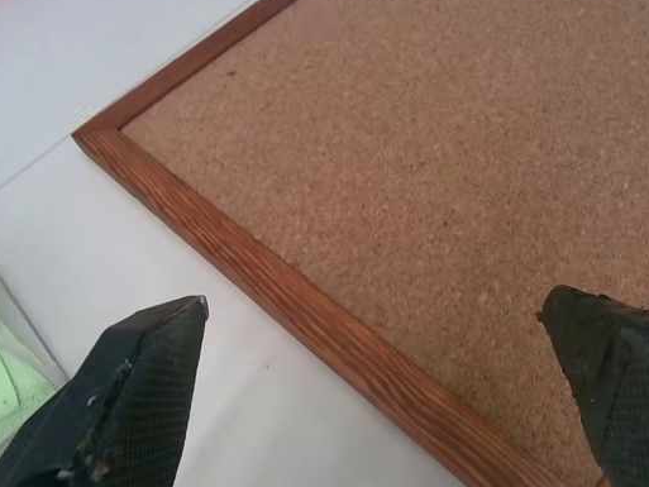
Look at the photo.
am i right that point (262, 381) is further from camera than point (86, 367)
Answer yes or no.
Yes
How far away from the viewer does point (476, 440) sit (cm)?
15.1
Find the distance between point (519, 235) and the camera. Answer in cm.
19.1
